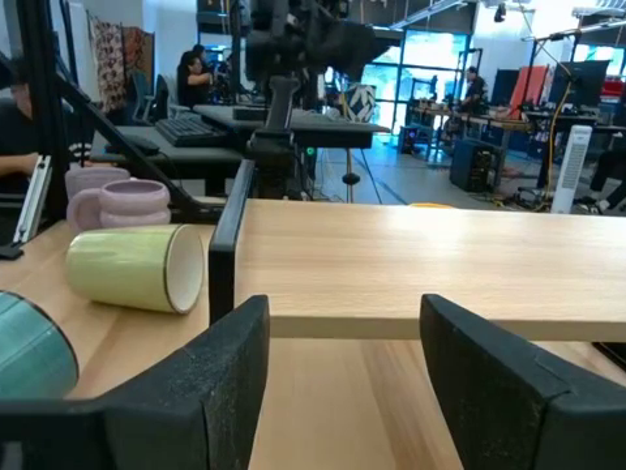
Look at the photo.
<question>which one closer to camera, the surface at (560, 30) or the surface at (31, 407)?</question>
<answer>the surface at (31, 407)</answer>
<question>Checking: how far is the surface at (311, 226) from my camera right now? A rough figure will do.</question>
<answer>31 cm</answer>
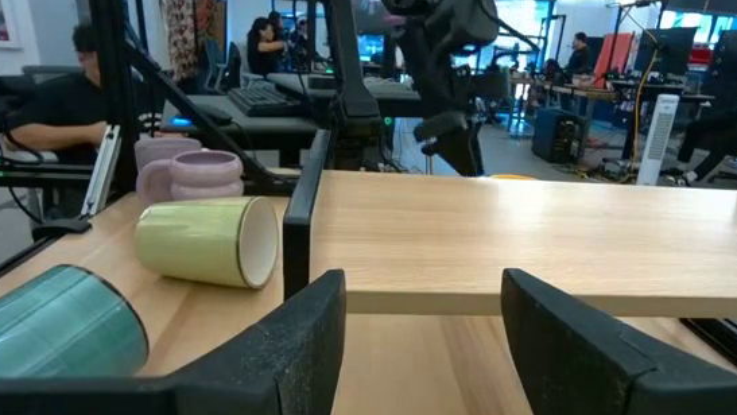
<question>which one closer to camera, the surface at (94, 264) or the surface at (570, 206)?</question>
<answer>the surface at (570, 206)</answer>
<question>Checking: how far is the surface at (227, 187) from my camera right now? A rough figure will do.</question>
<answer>56 cm</answer>
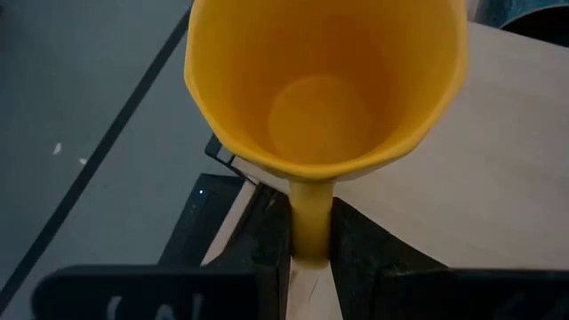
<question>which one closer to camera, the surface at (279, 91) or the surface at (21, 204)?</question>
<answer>the surface at (279, 91)</answer>
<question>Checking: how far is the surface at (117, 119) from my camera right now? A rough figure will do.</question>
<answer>141 cm</answer>
